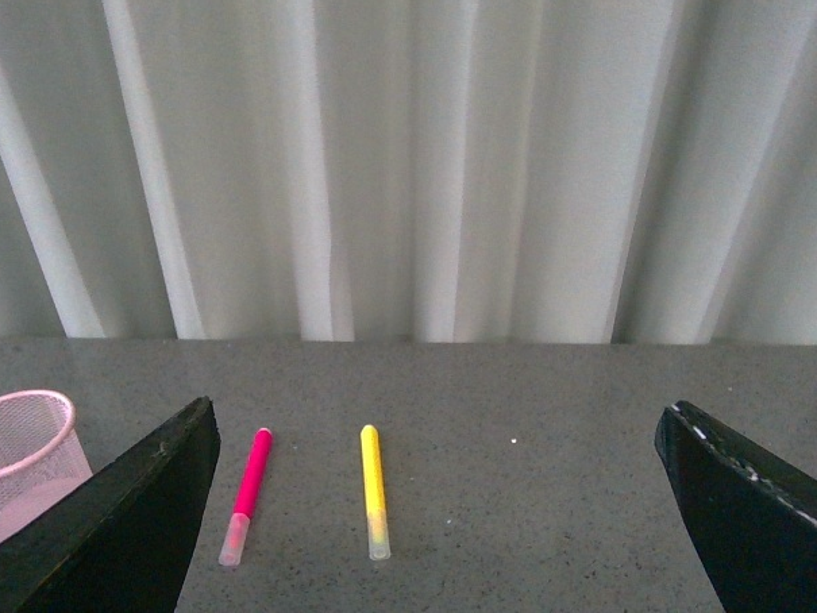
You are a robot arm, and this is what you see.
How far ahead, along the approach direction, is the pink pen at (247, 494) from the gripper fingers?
21.9 centimeters along the approach axis.
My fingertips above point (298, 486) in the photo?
Yes.
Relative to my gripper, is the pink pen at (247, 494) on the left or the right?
Left, that's it.
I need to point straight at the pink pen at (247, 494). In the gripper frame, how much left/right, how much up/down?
You'd move 12.0 centimeters left and 28.8 centimeters down.
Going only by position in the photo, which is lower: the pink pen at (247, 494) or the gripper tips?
The pink pen at (247, 494) is lower in the photo.
